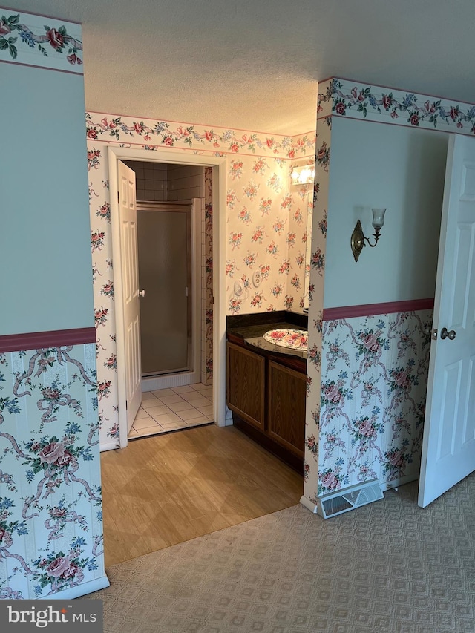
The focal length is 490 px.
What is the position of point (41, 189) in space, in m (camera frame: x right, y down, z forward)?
(-0.72, -0.47, 1.81)

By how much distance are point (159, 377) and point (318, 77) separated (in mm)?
3215

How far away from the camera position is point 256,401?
3.46 meters

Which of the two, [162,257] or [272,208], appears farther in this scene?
[162,257]

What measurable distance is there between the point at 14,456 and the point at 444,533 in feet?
6.88

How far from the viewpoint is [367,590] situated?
212cm

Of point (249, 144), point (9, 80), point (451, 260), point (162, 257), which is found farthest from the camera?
point (162, 257)

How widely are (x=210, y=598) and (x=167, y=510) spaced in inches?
29.2

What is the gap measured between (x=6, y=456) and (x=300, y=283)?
253cm

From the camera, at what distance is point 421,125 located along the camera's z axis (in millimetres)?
2670

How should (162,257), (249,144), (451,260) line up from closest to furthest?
(451,260) < (249,144) < (162,257)

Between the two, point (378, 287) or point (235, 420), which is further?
point (235, 420)

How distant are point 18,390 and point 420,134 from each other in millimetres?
2377

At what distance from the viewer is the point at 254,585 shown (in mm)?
2156

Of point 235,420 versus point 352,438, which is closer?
point 352,438

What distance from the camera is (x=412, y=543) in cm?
243

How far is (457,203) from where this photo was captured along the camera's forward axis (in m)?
2.46

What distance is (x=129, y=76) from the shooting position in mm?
2338

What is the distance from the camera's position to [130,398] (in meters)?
3.67

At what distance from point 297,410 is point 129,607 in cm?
141

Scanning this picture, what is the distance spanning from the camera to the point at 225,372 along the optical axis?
12.6 feet

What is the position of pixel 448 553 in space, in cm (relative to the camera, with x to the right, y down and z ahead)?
(102, 114, 236)

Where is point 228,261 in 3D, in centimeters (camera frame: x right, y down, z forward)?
(-7, -41, 369)
